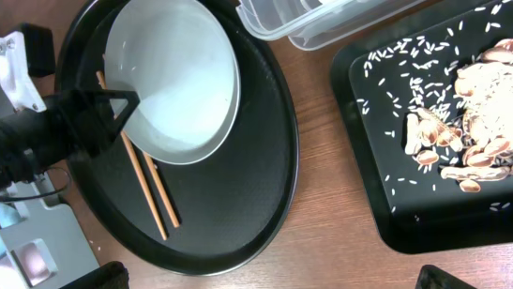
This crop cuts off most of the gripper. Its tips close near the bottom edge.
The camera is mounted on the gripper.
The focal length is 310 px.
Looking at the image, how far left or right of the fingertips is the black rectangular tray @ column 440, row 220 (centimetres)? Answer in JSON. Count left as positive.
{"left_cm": -15.8}

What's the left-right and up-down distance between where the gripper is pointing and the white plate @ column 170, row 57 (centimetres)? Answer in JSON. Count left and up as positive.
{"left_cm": 11.8, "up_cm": 4.2}

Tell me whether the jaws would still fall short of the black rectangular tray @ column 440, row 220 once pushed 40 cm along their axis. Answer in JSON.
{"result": false}

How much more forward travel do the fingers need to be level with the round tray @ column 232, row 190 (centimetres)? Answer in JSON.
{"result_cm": 25.0}

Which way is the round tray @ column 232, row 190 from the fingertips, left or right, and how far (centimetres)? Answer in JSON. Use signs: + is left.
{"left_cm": 4.7}

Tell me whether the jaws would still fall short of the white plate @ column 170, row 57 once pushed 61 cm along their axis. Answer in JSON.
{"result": false}

